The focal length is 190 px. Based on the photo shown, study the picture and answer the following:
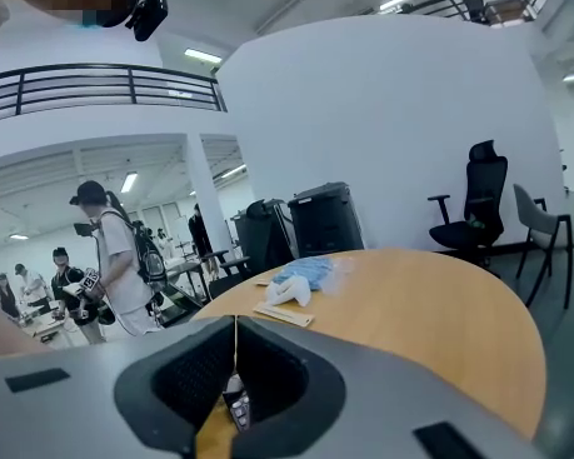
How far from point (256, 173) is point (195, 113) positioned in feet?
4.22

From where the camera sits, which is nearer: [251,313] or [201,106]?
[251,313]

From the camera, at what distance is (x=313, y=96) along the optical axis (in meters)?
2.01

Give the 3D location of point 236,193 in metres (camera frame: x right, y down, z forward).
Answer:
(-1.697, -1.258, 6.262)

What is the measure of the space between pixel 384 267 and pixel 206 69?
243.79 inches

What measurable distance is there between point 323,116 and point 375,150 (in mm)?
708

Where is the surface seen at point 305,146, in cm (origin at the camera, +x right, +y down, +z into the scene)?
(25.9, -101.6, 226.5)

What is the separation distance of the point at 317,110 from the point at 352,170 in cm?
81.8

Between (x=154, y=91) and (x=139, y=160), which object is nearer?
(x=154, y=91)

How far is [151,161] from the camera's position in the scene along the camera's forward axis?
278.8 centimetres

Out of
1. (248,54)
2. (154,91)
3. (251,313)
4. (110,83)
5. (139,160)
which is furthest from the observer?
(139,160)

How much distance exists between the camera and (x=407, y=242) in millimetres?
1955

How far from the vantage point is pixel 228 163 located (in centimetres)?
485.0

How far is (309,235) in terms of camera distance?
1.83 m

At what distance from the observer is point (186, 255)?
4.83 meters

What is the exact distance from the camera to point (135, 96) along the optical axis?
1.63m

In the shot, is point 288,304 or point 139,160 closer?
point 288,304

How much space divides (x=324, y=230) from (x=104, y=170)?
349.3cm

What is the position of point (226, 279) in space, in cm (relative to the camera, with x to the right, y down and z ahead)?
(-56.1, 48.8, 171.7)

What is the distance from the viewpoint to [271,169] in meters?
2.62

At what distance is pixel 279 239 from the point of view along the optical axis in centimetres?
215.2

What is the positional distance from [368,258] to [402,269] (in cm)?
17.5

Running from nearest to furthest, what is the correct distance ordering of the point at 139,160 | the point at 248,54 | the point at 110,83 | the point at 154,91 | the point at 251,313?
the point at 251,313 → the point at 110,83 → the point at 154,91 → the point at 248,54 → the point at 139,160
